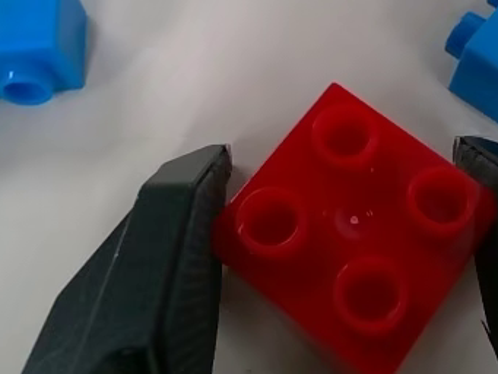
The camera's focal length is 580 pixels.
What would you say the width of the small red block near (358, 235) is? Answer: Best guess: 32 mm.
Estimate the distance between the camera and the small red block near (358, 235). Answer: Close to 82 mm.
